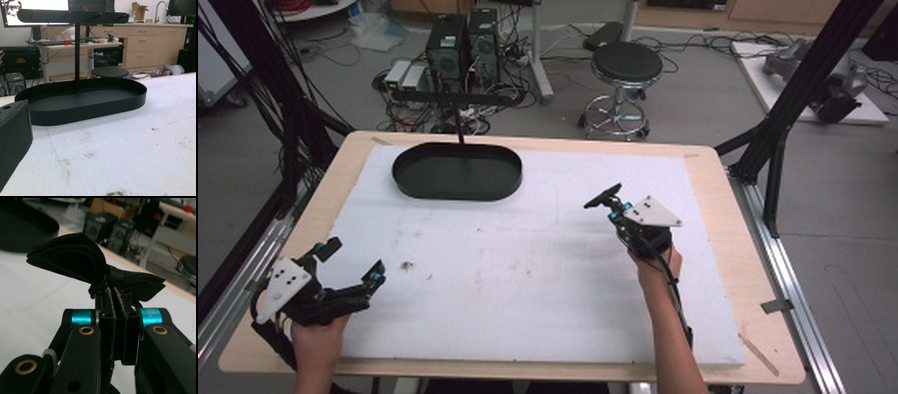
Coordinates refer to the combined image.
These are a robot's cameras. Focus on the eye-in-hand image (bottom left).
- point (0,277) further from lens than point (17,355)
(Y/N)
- Y
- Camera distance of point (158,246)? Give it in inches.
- 97.5 inches
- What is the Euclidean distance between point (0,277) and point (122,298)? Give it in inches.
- 8.3 inches
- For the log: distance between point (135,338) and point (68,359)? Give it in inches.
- 1.4 inches
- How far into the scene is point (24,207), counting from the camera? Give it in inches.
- 15.6 inches
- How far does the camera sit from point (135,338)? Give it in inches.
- 3.1 inches
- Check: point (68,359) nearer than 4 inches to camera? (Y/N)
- Y
